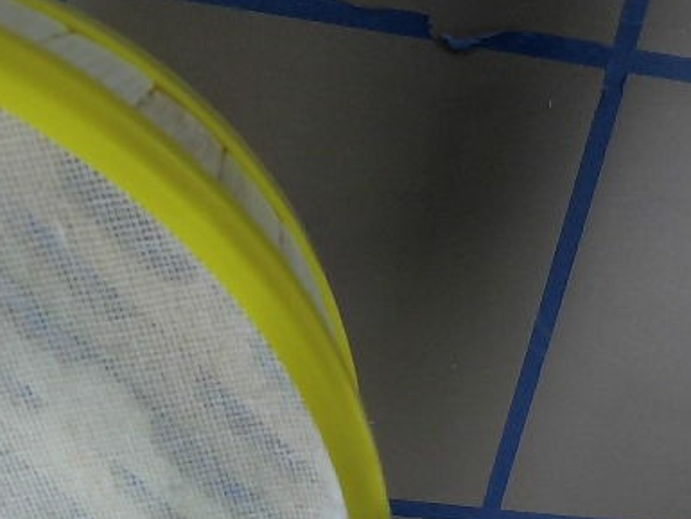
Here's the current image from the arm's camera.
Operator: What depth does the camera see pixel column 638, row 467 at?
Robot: 43.6 centimeters
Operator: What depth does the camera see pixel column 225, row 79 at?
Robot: 34.6 centimeters
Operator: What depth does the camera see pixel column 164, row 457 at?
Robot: 17.6 centimeters
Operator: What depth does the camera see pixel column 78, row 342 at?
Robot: 17.1 centimeters
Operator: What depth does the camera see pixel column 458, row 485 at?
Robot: 43.0 centimeters
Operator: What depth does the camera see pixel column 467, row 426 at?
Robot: 41.8 centimeters
